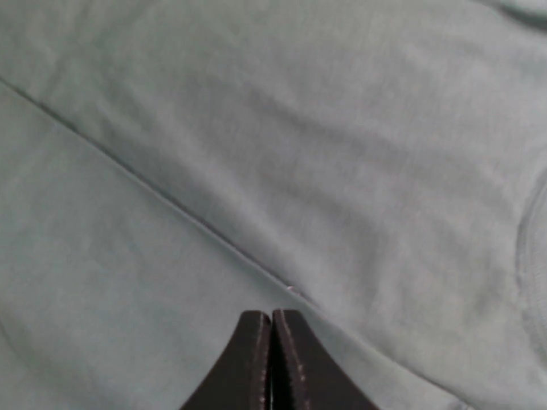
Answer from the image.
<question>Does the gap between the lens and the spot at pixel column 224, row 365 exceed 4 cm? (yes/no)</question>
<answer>Yes</answer>
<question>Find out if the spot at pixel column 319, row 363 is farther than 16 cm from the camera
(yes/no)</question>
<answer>No</answer>
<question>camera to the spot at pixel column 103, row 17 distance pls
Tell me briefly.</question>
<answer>About 28.6 cm.</answer>
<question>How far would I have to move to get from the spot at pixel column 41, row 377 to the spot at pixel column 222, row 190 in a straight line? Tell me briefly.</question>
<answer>roughly 12.5 cm</answer>
